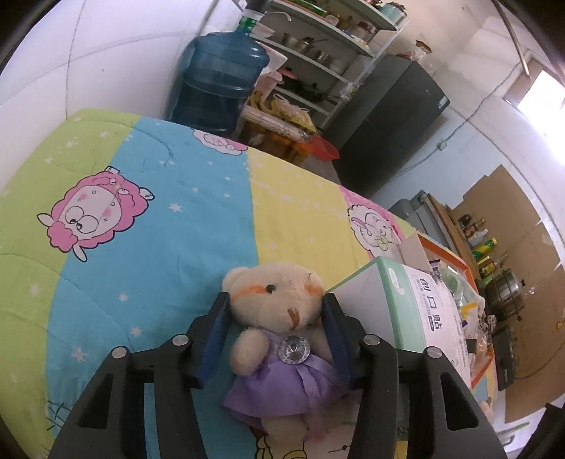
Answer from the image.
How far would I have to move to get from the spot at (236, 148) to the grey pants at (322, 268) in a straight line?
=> not found
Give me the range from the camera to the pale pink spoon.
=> not in the image
